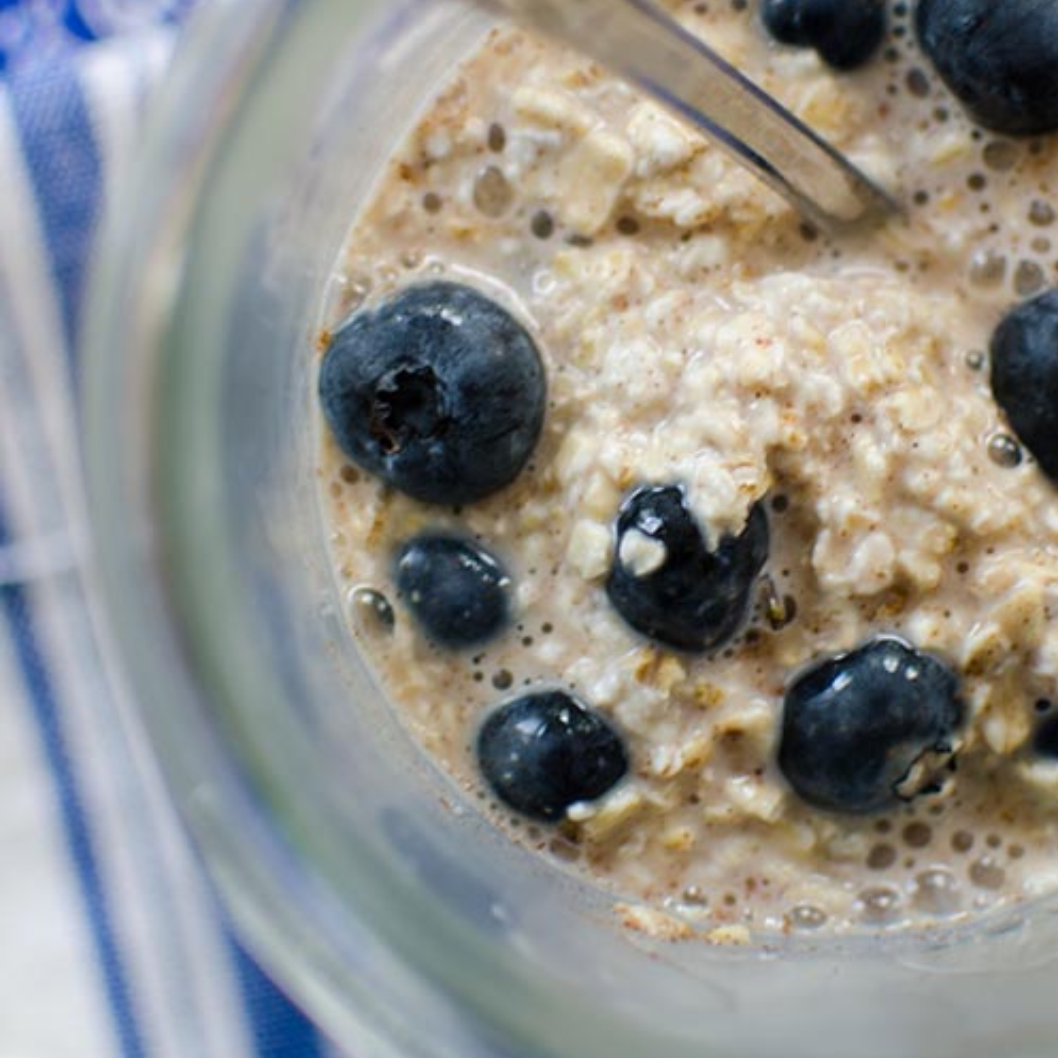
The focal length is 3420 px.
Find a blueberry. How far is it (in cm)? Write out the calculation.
Location: (435, 392)
Edge pixels: (333, 341), (535, 443)
Size in the image = sqrt((535 - 333)^2 + (443 - 341)^2) = 226 px
Actual size ≈ 1.6 cm
Depth = focal length * actual size / size in the image = 3420 * 1.6 / 226 = 24.2 cm
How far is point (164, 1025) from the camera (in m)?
0.295
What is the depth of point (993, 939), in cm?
25.5
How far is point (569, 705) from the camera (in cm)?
24.5
